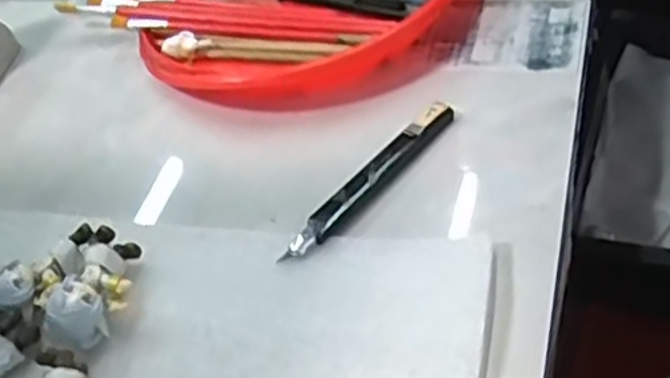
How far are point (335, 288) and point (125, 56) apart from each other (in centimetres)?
28.2

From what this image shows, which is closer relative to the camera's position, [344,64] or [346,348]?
[346,348]

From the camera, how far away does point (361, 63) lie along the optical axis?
1.679 feet

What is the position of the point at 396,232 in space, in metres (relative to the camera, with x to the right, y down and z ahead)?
(0.032, 0.022, 0.421)

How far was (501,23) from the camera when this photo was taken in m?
0.54

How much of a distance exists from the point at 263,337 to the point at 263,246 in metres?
0.06

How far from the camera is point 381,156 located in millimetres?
458

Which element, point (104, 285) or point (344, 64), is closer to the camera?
point (104, 285)

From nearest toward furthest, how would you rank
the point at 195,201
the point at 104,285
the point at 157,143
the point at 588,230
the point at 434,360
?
the point at 434,360 → the point at 104,285 → the point at 195,201 → the point at 157,143 → the point at 588,230

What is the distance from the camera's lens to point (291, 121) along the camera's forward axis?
514mm

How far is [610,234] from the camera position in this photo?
665 mm

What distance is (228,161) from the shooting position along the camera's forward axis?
0.49 meters

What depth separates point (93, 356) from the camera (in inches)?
15.68

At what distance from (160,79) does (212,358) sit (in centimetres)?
23.0

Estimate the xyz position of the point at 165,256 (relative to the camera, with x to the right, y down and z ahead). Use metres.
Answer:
(-0.092, 0.036, 0.439)

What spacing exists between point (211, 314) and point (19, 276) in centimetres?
10.0

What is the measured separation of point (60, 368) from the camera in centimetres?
36.9

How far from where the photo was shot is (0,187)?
502mm

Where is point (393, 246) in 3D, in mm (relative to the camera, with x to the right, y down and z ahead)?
(30, 30, 415)

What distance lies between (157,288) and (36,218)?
108 mm

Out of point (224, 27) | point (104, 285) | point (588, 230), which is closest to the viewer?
point (104, 285)

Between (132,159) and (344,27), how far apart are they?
6.65 inches
